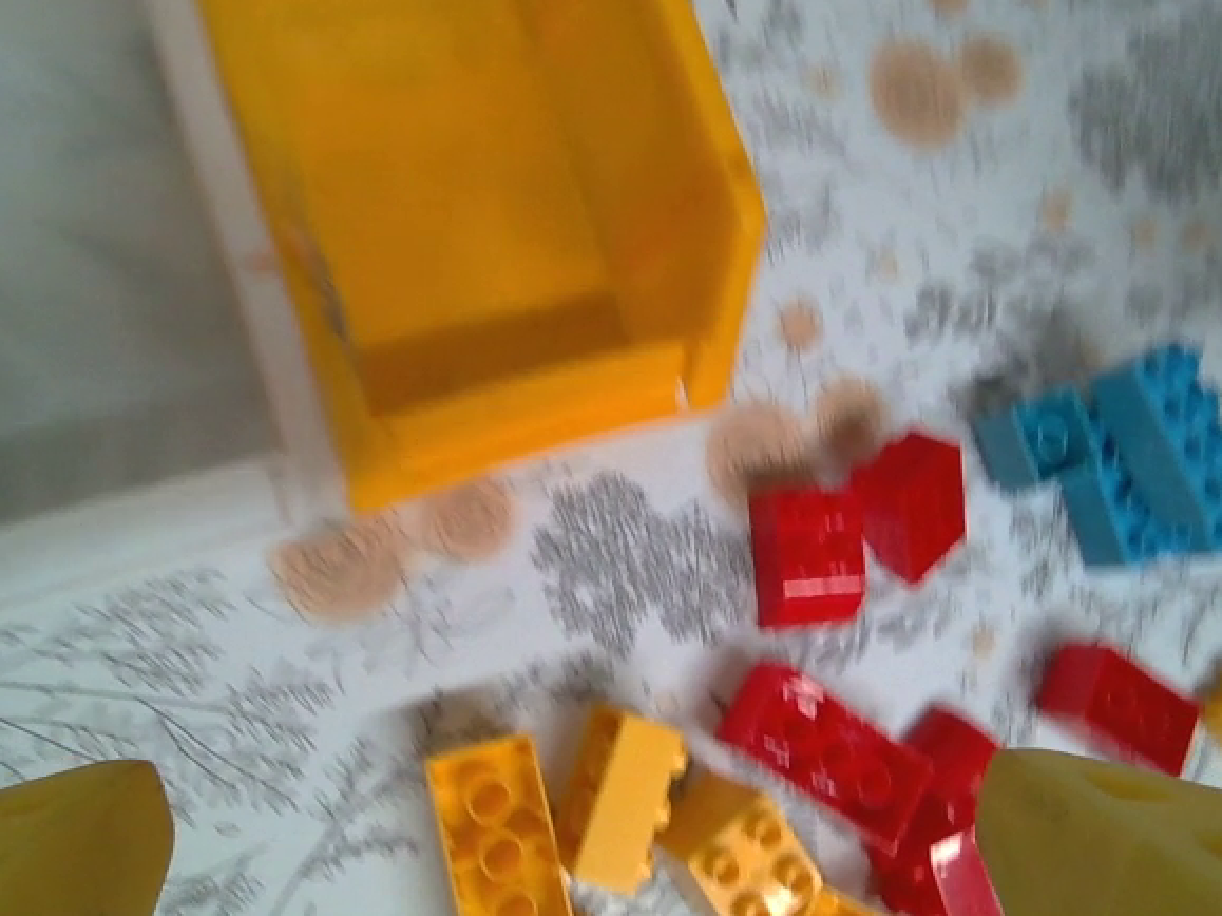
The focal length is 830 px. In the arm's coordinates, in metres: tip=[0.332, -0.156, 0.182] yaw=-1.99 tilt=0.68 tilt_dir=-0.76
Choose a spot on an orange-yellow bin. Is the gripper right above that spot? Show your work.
Orange-yellow bin: pixel (492, 218)
Spot straight below the gripper: (430, 699)
Offset right in the image ≈ 0.017 m
Offset up in the image ≈ 0.158 m
Image right, in the arm's axes = (cos(yaw), sin(yaw)) = (cos(-1.99), sin(-1.99)) = (-0.407, -0.913)
Image up, in the arm's axes = (-sin(yaw), cos(yaw)) = (0.913, -0.407)
Move = offset right × image right + offset up × image up = 0.017 × (-0.407, -0.913) + 0.158 × (0.913, -0.407) = (0.137, -0.080) m
New position = tip + move = (0.332, -0.156) + (0.137, -0.080) = (0.469, -0.236) m
Distance to move = √(0.137² + (-0.080)²) = 0.159 m
Lined up (within 0.02 m)? 0.159 ≥ 0.02, so no
